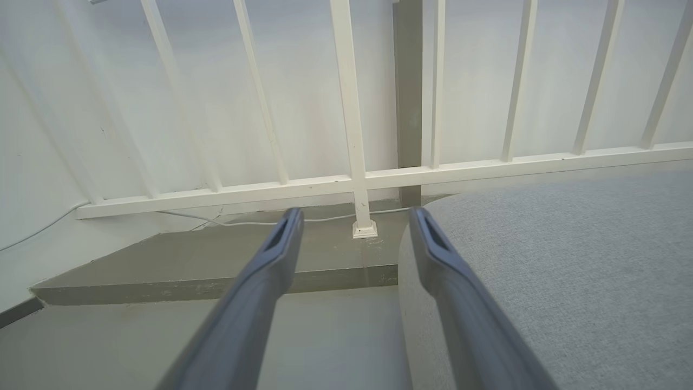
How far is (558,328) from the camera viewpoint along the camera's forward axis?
0.203m

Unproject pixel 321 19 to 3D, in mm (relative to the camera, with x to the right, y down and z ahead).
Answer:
(-70, -490, 734)

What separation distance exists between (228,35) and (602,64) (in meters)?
0.942

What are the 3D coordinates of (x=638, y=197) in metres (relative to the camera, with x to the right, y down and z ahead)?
(0.357, 0.004, 0.307)

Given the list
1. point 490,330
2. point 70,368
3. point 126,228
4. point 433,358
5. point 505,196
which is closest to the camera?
point 490,330

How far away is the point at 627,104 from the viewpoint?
721 mm

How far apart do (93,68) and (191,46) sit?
25.9cm

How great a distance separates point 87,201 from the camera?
0.753m

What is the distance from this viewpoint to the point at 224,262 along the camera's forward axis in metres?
0.740

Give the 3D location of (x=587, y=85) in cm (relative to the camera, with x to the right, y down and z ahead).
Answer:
(70.0, -31.5, 73.9)

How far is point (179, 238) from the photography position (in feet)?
2.874

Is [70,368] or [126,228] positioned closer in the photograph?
[70,368]

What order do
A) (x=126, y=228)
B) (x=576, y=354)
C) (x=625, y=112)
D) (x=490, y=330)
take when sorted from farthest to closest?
1. (x=126, y=228)
2. (x=625, y=112)
3. (x=576, y=354)
4. (x=490, y=330)

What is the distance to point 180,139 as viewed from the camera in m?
0.886

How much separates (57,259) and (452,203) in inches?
43.17

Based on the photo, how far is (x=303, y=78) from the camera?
0.808 m

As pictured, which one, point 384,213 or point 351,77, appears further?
point 384,213

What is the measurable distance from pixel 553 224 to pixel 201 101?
950 millimetres

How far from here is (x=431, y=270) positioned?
8.3cm

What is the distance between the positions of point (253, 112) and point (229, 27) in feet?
0.800

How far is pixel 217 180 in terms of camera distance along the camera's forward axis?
71.9 centimetres

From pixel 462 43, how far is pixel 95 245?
4.149 feet

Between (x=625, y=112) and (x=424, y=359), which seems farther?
(x=625, y=112)
